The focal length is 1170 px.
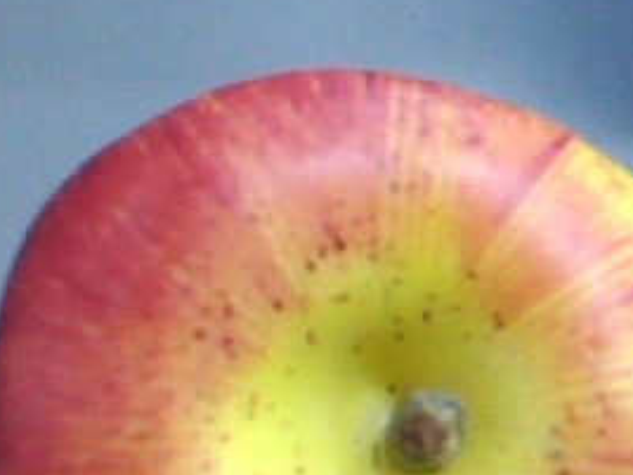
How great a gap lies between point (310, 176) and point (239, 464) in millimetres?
24

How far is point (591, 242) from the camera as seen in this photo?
99 mm

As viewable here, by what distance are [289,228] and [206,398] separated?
0.01 metres

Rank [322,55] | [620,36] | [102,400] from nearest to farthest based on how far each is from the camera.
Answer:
[102,400] < [322,55] < [620,36]

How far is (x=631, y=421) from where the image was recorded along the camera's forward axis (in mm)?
94

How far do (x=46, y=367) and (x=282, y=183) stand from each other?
2.4 cm

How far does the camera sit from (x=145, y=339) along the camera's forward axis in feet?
0.32

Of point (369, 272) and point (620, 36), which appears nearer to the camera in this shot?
point (369, 272)

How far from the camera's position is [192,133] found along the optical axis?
103 mm

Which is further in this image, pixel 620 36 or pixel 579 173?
pixel 620 36

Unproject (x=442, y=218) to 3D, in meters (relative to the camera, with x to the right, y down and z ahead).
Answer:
(0.011, -0.002, 0.098)

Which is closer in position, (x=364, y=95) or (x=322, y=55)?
(x=364, y=95)

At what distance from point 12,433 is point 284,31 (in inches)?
51.13

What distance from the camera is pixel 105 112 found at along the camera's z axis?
4.322 ft

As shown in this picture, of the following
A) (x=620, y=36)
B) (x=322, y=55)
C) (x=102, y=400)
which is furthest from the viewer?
(x=620, y=36)

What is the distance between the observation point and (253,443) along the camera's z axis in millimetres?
94

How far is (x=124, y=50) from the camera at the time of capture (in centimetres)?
136.1

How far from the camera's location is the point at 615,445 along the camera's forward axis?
0.09m

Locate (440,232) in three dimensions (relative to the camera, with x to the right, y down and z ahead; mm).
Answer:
(10, 0, 98)

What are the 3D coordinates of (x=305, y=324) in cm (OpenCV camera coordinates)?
(-0.1, 0.7, 9.7)

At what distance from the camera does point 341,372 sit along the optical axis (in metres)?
0.10
